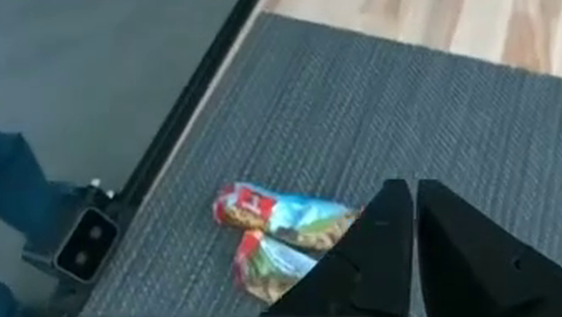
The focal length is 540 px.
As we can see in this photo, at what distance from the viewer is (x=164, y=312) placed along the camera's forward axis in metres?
0.383

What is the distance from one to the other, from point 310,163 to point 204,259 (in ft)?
0.335

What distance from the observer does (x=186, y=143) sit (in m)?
0.448

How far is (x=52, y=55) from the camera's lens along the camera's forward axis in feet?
5.602

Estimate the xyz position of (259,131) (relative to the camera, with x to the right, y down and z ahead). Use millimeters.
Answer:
(-15, -22, 440)

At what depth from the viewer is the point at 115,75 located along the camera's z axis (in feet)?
5.313

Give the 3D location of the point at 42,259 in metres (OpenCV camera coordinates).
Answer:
(-0.142, 0.061, 0.361)

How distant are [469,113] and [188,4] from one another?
4.749ft

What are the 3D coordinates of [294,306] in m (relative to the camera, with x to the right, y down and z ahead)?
(0.002, 0.017, 0.063)

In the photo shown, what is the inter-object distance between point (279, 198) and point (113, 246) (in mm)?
121

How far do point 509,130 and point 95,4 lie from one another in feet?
5.417

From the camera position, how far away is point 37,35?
5.776ft

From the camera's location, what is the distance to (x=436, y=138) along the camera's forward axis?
405 mm

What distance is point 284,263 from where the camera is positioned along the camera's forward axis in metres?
0.365

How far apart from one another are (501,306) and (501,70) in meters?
0.408

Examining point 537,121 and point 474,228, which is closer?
point 474,228

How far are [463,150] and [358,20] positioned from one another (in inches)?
6.30

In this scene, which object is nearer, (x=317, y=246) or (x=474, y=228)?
(x=474, y=228)

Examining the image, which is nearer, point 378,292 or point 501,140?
point 378,292

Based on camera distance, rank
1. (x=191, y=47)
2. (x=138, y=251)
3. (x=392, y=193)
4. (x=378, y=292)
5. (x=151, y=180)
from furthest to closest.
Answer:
(x=191, y=47)
(x=151, y=180)
(x=138, y=251)
(x=392, y=193)
(x=378, y=292)

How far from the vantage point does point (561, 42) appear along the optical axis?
42.6cm

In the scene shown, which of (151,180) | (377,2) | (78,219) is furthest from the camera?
(377,2)

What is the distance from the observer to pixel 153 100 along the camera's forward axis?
1548mm
